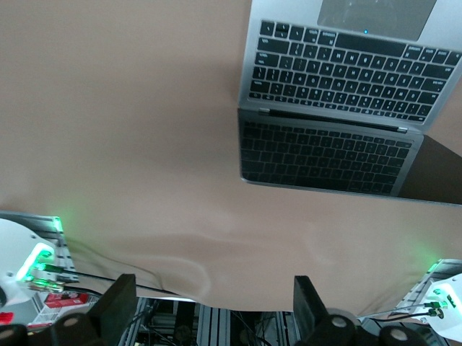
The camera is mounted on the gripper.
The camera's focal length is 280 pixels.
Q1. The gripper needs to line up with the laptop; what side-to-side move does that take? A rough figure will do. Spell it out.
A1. right by seventeen centimetres

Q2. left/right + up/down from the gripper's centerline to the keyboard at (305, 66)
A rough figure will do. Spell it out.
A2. right by eleven centimetres, then up by nineteen centimetres

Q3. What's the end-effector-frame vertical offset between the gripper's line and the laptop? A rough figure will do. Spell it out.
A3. up by eighteen centimetres

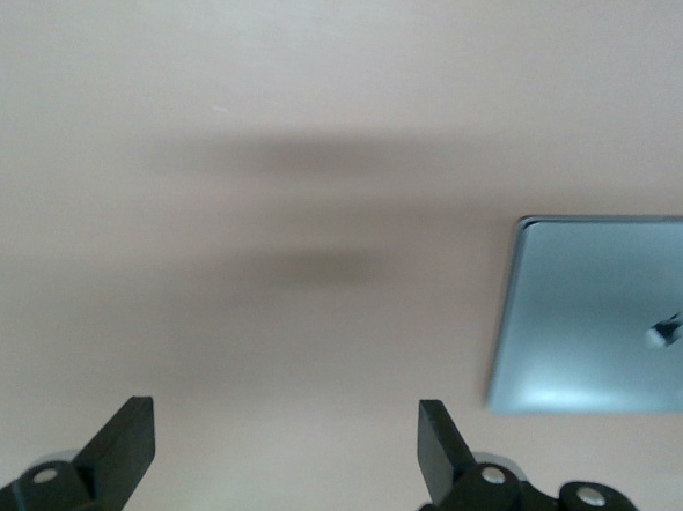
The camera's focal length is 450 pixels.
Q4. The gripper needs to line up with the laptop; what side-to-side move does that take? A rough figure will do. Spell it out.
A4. right by twenty-seven centimetres

